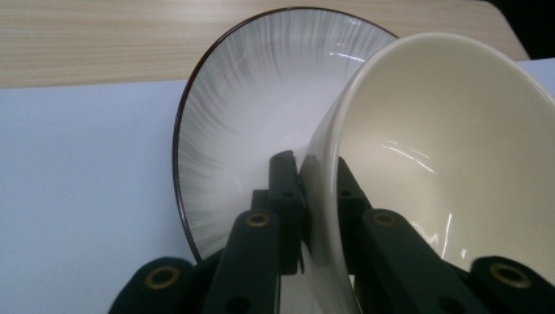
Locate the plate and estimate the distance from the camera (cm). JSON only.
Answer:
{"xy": [255, 124], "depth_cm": 14.6}

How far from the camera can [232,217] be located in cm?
12.4

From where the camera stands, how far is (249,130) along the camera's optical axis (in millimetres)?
143

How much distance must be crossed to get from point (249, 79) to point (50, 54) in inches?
4.33

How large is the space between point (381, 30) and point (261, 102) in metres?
0.090

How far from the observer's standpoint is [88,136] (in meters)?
0.124

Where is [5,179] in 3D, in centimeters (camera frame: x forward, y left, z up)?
(10.9, 10.5, -0.9)

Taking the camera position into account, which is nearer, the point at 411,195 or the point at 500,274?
the point at 500,274

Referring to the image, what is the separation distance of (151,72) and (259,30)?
7.3 cm

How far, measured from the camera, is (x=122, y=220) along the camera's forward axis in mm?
118

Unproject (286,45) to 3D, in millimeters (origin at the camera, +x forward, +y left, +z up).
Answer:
(156, -5, 62)

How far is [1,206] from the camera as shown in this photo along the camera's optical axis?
0.349 ft

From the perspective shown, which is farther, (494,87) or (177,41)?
(177,41)

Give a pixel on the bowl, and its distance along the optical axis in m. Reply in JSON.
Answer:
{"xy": [450, 149], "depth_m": 0.129}

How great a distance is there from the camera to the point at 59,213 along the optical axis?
0.111 metres

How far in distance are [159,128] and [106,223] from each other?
0.047m

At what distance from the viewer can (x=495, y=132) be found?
4.34 inches

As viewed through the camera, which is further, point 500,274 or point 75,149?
point 75,149

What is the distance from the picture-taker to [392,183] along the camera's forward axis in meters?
0.134
